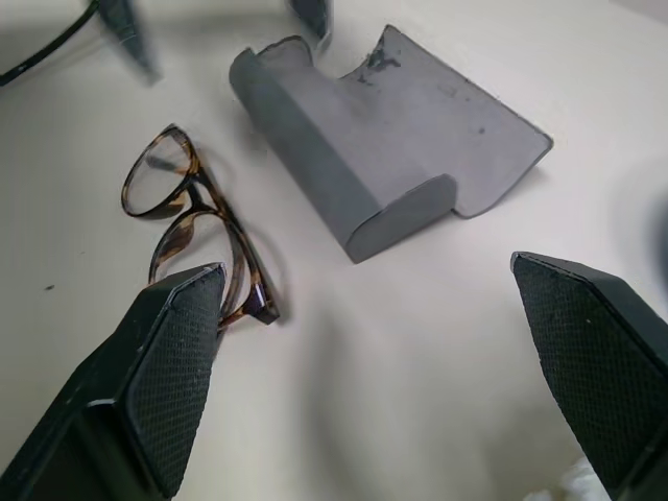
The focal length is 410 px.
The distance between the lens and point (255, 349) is 16cm.
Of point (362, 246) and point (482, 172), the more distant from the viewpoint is point (482, 172).
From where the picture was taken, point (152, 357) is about 6cm away.
